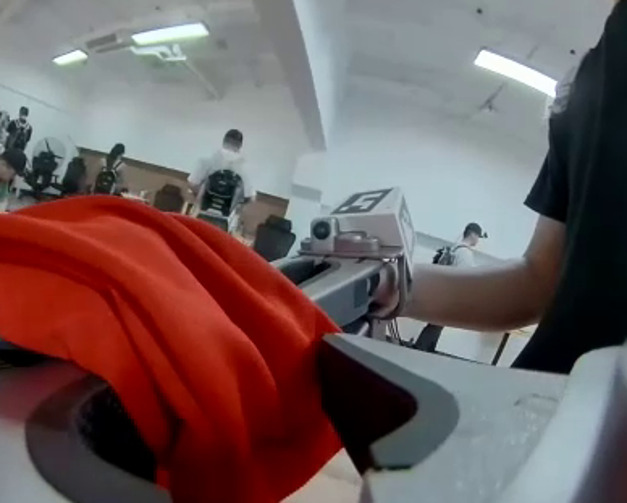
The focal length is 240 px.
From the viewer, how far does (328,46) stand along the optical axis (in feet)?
5.204

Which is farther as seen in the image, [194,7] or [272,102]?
[272,102]

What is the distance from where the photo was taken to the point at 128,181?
3482 mm

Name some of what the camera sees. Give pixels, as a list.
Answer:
- garment (138,301)

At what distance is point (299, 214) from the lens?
10.561 ft

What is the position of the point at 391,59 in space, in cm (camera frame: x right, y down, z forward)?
(103.0, -215.7, 235.8)

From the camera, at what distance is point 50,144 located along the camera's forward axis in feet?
8.823

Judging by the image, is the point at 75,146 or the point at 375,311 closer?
the point at 375,311

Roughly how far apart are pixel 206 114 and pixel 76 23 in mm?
2758

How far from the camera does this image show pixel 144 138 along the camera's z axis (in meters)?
3.241

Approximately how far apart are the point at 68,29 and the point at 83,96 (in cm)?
164.1

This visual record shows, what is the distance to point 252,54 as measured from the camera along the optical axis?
8.506 feet

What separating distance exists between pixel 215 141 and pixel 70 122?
11.398 ft

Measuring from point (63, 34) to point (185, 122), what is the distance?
292.6 centimetres

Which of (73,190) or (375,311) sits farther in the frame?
(73,190)

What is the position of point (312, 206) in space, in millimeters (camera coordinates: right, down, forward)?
(0, -590, 3203)

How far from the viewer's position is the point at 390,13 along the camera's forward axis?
1729 millimetres

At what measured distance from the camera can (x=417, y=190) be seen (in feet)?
10.300
